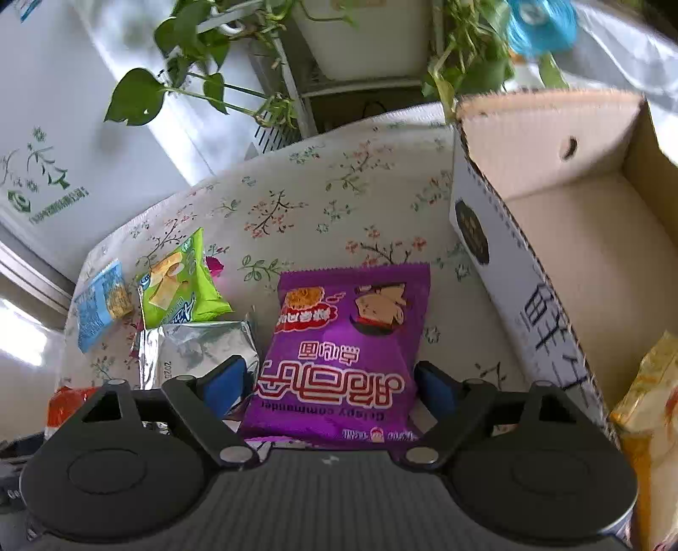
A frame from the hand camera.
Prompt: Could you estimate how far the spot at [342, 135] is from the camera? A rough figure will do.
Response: About 282 millimeters

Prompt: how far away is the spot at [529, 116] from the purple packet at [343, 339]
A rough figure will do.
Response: About 150 millimeters

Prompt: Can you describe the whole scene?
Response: A table covered with a pale cloth with a floral pattern holds several snack packets, including purple, green, silver and blue ones, with an open cardboard box on the right. A black gripper with blue pads reaches in from the bottom, around the purple packet. Behind the table are green leafy plants and a white surface with a plant design on it.

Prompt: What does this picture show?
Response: A black gripper reaches over a table with a floral cloth, with a purple packet between its fingers and other packets and an open cardboard box nearby.

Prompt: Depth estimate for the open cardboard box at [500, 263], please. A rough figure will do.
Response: About 132 millimeters

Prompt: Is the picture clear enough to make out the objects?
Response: Yes, the main objects are easy to make out, though the image is a little soft.

